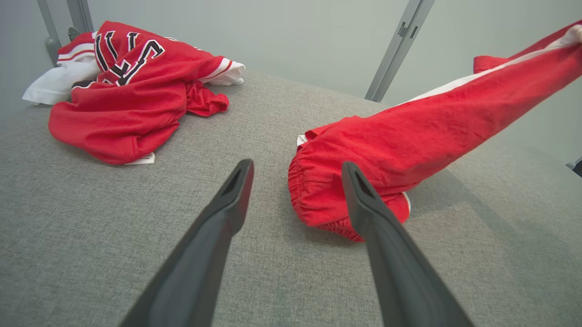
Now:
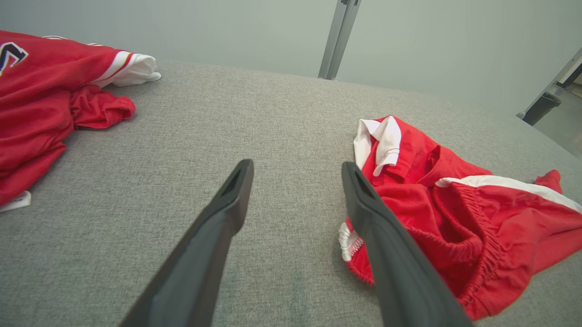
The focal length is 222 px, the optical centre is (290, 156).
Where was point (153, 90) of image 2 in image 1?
[238, 92]
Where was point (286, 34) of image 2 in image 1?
[341, 58]
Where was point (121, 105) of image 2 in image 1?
[221, 100]
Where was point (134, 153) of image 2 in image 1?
[228, 138]
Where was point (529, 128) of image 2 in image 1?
[576, 177]
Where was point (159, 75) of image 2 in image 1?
[242, 80]
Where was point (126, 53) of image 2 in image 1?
[227, 60]
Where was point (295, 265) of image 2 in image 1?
[353, 248]
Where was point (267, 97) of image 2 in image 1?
[328, 111]
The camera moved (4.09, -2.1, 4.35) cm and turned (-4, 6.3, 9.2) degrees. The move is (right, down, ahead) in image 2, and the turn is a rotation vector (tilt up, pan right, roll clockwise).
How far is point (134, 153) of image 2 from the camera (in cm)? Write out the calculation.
Match in image 1: (228, 138)
Lens distortion: small
Without the rotation = (228, 138) rotated by (4, -6.3, -9.2) degrees = (197, 134)
Parallax in x = 197 - 134 = 63 px
Pixels from centre = 197 - 290 = -93 px
Depth = (focal length · move right - pixels from centre · move ahead) / parallax = (222 · 4.09 - (-93) · 4.35) / 63 = (907.98 - (-404.55)) / 63 = 1312.53 / 63 = 20.8 cm
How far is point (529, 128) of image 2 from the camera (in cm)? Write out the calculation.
Match in image 1: (576, 177)
Lens distortion: too large to triangulate
Depth ≈ 46.8 cm
